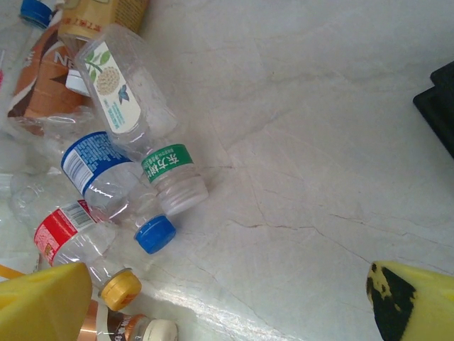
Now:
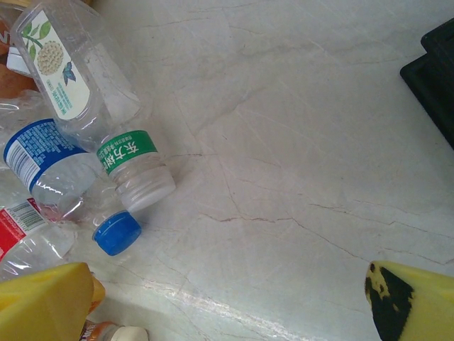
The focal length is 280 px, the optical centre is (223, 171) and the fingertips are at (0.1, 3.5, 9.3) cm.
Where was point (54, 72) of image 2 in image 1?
[111, 93]
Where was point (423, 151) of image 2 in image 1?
[433, 171]
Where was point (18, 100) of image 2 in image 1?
[73, 115]
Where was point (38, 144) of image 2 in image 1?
[92, 153]
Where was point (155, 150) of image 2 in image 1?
[192, 161]
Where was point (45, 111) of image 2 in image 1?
[95, 125]
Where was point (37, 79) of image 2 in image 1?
[95, 98]
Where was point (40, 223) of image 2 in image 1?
[89, 222]
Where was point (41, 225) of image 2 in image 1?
[90, 224]
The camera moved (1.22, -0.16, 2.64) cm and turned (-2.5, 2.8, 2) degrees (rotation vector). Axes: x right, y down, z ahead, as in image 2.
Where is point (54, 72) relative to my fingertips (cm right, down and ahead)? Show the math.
Match in image 1: (111, 93)
Lens distortion: small
With the camera's turn undone = (111, 93) rotated by (2.5, -2.8, -2) degrees = (90, 82)
Disparity in x = 90 − 54 = 36 px
Pixels from centre = 90 − 223 = -133 px
Depth = (focal length × move right − pixels from centre × move ahead) / disparity = (280 × 1.22 − (-133) × 2.64) / 36 = (341.6 − (-351.12)) / 36 = 692.72 / 36 = 19.2 cm
Right of the camera ≈ -11.7 cm
Down from the camera ≈ -6.9 cm
Offset = (right, down, depth) − fingertips = (-11.7, -6.9, 19.2) − (0.1, 3.5, 9.3) = (-11.8, -10.4, 9.9) cm
Between the fingers? no
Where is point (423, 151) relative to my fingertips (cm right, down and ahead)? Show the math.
Match in image 1: (433, 171)
Lens distortion: small, but there's too little parallax to triangulate reliably
Depth ≈ 16.8 cm
Right of the camera = (x − centre x) × depth / focal length = (423 − 223) × 16.8 / 280 = 12.0 cm
Down from the camera = (y − centre y) × depth / focal length = (151 − 171) × 16.8 / 280 = -1.2 cm
Offset = (right, down, depth) − fingertips = (12.0, -1.2, 16.8) − (0.1, 3.5, 9.3) = (11.9, -4.7, 7.5) cm
Between the fingers? no
